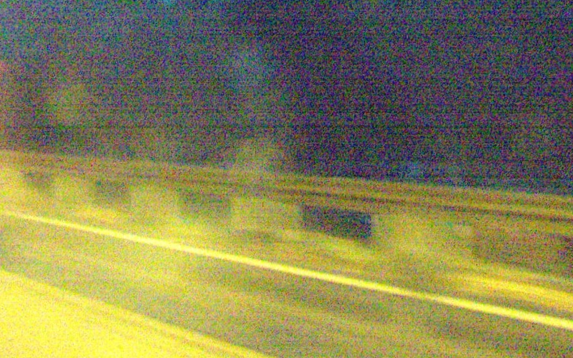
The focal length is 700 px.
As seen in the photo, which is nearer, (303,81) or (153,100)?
(153,100)

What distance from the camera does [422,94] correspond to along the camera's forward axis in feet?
111

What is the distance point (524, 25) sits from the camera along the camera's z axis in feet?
88.8

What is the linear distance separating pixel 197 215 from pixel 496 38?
47.9ft

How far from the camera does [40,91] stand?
42.3m

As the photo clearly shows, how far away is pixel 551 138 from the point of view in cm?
2847

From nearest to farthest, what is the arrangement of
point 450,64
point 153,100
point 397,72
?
point 450,64 → point 397,72 → point 153,100

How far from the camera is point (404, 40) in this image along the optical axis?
30780 millimetres

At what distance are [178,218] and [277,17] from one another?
33.7 m

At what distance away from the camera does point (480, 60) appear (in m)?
30.2

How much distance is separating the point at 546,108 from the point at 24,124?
1292 inches

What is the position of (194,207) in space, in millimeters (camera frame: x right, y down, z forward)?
(-3834, 1119, 29318)

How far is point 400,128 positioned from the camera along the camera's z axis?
33406 mm

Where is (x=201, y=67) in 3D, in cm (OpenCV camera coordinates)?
(-744, -954, 6087)

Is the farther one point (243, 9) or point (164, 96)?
point (243, 9)

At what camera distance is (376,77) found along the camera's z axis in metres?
34.1

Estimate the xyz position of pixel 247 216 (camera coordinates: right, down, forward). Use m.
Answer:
(-1.50, 1.36, 27.21)

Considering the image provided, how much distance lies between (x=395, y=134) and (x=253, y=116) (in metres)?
29.2

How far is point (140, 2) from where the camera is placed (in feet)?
218

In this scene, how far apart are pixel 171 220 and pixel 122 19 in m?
40.4

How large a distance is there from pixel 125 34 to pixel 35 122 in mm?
15437

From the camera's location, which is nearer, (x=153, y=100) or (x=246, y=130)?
(x=153, y=100)

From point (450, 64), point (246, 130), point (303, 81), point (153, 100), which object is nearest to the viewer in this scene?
point (450, 64)
